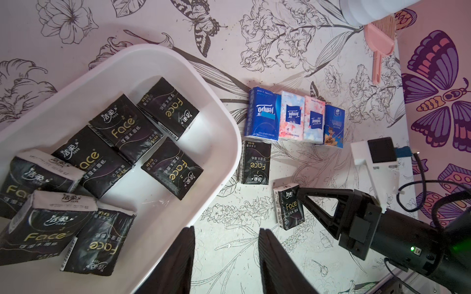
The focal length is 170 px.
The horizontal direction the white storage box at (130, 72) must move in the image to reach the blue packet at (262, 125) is right.
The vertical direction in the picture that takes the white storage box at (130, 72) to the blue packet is down.
